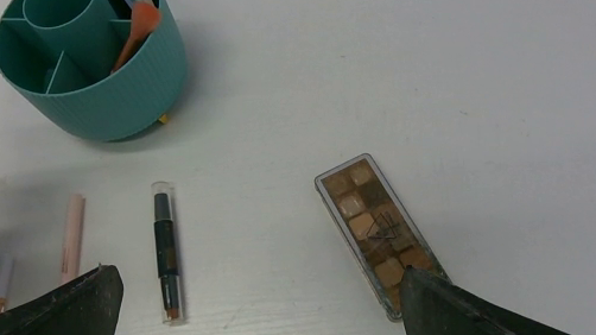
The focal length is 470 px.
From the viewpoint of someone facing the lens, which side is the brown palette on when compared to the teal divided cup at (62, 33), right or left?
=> left
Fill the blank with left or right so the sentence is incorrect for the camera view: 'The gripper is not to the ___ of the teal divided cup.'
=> right
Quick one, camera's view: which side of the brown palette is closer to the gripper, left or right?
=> left
